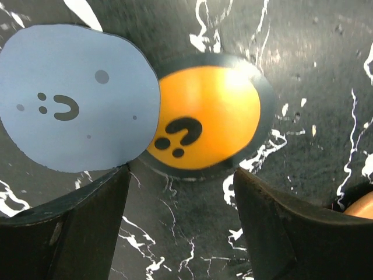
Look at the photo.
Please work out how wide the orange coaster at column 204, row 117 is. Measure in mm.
69 millimeters

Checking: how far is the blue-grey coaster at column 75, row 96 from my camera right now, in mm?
119 millimeters

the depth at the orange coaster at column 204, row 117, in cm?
14 centimeters

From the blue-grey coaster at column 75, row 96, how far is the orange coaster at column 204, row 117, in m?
0.07 meters

